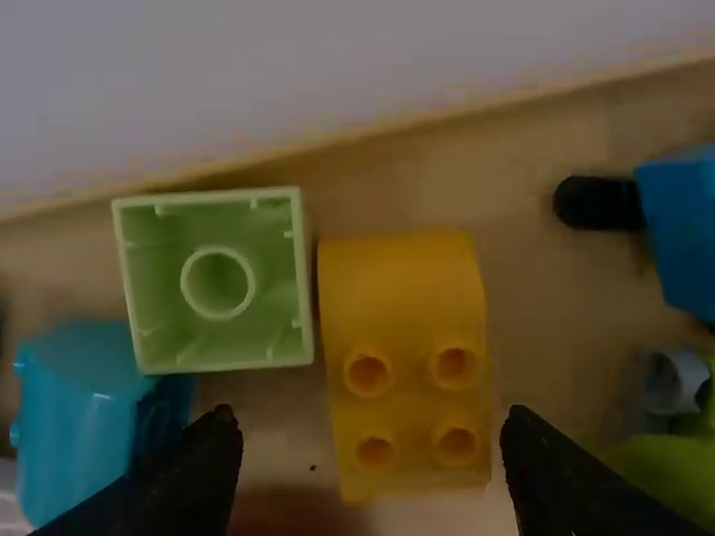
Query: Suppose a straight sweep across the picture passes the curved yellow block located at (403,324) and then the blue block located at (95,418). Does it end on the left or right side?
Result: Left
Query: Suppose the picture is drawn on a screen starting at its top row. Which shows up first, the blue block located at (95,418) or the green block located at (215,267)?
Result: The green block
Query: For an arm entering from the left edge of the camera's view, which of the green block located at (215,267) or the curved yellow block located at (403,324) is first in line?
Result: The green block
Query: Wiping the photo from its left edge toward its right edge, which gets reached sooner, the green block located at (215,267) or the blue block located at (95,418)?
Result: The blue block
